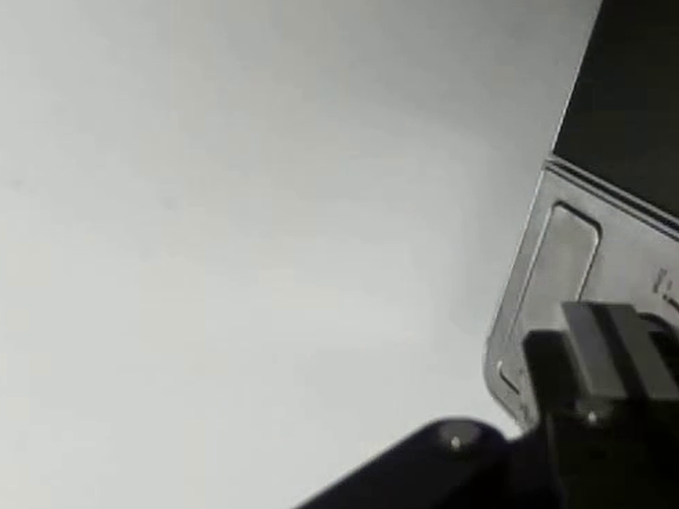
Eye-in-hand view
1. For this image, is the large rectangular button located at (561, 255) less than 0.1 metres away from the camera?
no
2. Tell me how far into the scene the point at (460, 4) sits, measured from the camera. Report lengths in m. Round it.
about 0.28 metres
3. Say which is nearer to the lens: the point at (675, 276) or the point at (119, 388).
the point at (675, 276)
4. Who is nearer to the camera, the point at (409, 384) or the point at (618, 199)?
the point at (618, 199)
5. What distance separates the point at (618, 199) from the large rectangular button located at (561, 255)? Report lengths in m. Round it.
about 0.03 metres
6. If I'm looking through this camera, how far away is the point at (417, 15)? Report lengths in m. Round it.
about 0.28 metres
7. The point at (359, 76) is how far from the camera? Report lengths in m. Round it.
about 0.28 metres
